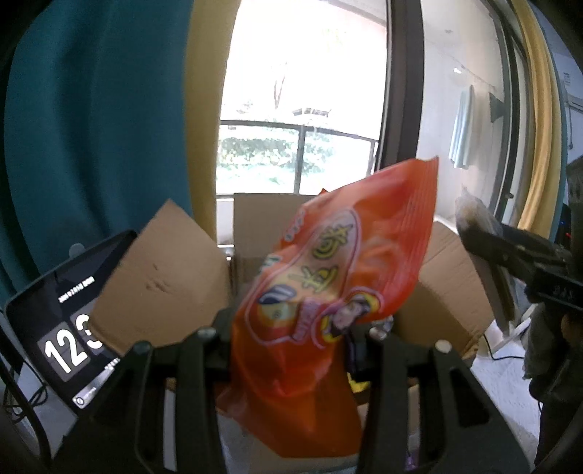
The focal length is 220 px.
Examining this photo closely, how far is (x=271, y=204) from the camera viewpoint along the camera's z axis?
361mm

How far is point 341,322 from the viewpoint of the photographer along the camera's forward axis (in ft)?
0.262

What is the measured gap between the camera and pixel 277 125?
1623 mm

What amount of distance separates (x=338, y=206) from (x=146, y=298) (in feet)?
0.421

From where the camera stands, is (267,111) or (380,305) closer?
(380,305)

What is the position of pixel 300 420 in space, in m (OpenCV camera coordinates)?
(0.004, 0.070, 0.064)

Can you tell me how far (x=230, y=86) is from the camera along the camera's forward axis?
1384 mm

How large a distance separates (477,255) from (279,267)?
139 mm

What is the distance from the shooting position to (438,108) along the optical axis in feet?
4.582

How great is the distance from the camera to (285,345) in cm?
7.5

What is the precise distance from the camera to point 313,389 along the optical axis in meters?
0.071

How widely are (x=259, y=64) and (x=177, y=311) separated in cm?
188.1

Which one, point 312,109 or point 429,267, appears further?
point 312,109

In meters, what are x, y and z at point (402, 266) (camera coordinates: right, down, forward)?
(0.047, 0.013, 0.085)

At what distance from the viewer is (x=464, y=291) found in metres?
0.231

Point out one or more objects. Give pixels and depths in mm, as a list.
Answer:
- orange packet (328,291): 85 mm
- cardboard box (441,306): 243 mm

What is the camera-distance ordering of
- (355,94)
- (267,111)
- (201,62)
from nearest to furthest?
(201,62)
(267,111)
(355,94)

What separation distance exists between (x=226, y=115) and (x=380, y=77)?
163.6 centimetres
